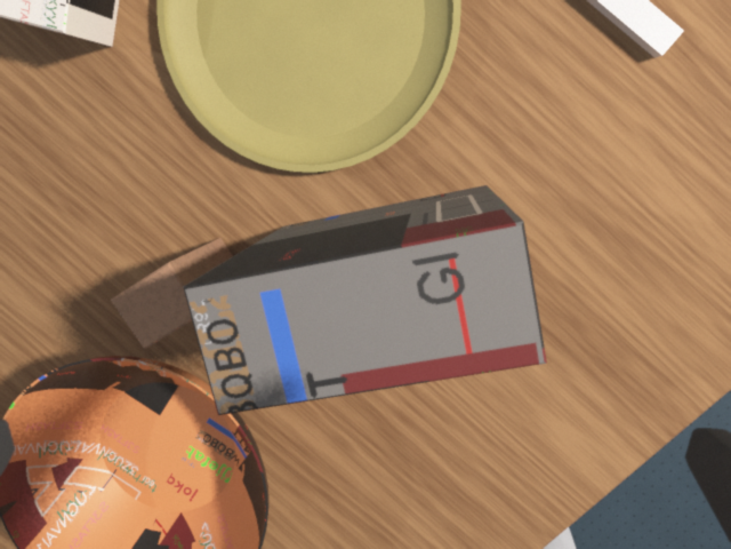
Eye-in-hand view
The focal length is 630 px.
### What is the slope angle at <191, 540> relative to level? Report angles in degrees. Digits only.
50

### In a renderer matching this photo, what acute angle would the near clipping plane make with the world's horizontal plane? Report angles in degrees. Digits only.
14

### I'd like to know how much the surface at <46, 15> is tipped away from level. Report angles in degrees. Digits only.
0

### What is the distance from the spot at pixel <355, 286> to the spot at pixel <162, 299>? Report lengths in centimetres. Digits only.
10.9

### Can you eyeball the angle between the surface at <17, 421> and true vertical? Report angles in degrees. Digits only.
20

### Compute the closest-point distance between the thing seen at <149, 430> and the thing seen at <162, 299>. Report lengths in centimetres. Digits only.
1.2

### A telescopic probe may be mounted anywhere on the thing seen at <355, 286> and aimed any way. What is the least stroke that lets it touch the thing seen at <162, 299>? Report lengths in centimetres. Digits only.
2.4

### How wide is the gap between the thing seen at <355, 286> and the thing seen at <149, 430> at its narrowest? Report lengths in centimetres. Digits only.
4.2

